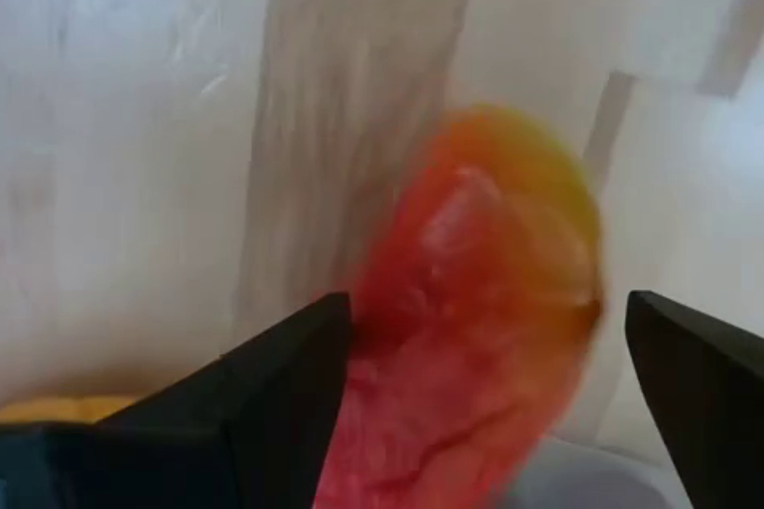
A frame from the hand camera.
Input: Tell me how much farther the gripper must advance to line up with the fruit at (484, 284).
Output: 0.3 inches
